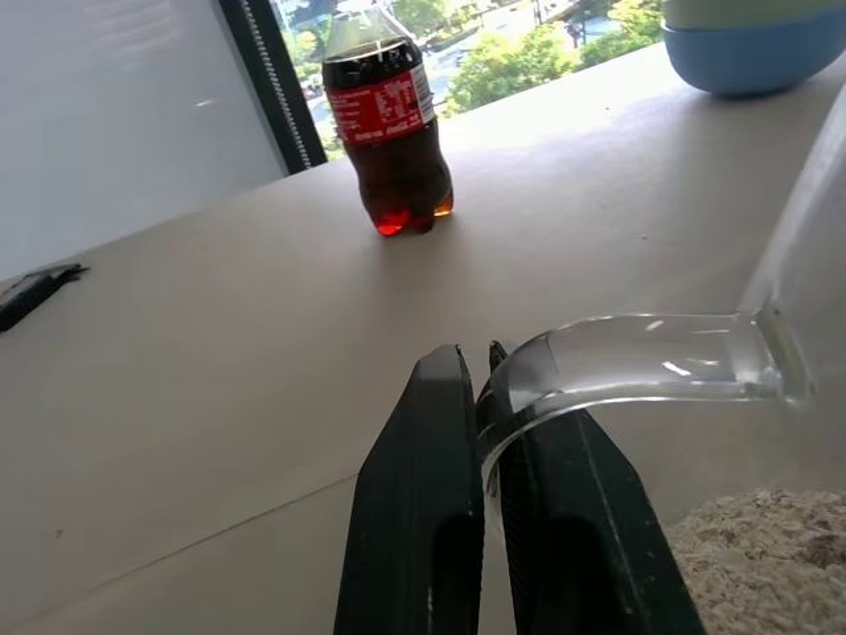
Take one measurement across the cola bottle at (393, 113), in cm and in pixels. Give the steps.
True size ≈ 5.7 cm
Endpoints: (338, 128), (432, 103)
Size in the image = √((432 - 338)² + (128 - 103)²) = 97 px
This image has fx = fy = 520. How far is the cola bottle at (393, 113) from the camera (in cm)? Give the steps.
Depth = focal length · true size / size in the image = 520 · 5.7 / 97 = 30.6 cm
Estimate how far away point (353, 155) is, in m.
0.307
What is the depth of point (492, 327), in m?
0.232
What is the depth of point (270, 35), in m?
0.706
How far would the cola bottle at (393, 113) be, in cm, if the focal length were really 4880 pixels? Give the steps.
Depth = focal length · true size / size in the image = 4880 · 5.7 / 97 = 286.8 cm
